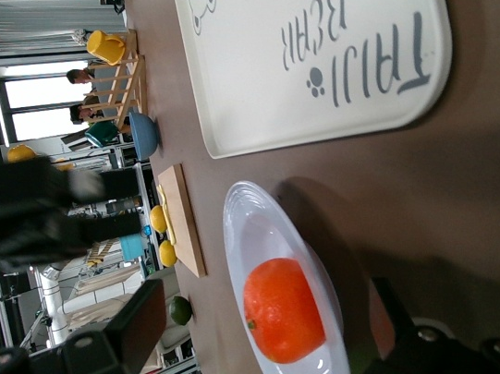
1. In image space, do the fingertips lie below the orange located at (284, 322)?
No.
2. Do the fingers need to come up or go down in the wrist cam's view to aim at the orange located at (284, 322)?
Down.
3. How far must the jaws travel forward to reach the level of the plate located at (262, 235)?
16.9 centimetres.
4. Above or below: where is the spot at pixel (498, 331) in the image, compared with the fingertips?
Below.
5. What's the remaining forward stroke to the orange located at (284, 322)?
7.7 centimetres.
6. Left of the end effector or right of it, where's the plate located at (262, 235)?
Left.
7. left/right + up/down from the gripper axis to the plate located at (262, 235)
1.5 centimetres to the left, 3.6 centimetres down.
